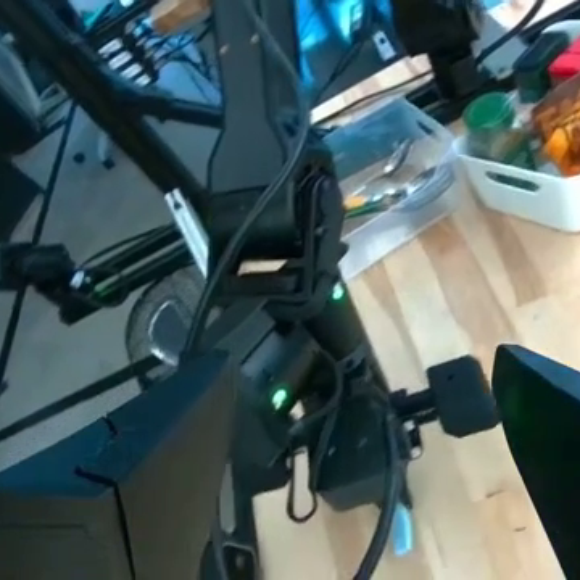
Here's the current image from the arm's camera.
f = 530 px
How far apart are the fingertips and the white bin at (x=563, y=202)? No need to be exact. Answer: 40 cm
